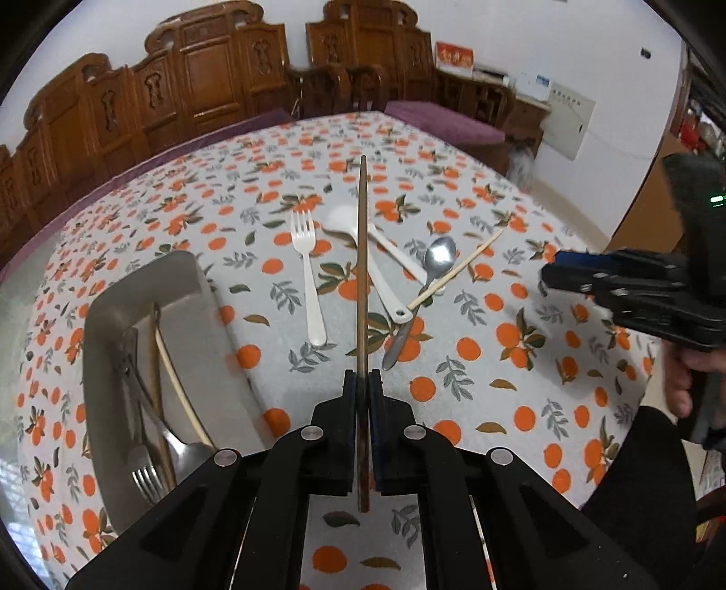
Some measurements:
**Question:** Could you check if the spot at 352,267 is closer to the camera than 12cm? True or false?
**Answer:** false

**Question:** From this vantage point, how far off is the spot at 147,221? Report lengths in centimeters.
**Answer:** 31.1cm

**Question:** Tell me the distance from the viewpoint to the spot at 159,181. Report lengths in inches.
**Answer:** 15.3in

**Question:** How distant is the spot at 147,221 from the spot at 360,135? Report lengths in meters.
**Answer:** 0.423m

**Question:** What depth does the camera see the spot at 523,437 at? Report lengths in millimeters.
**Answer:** 169mm

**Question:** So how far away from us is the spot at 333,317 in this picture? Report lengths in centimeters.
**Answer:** 22.8cm

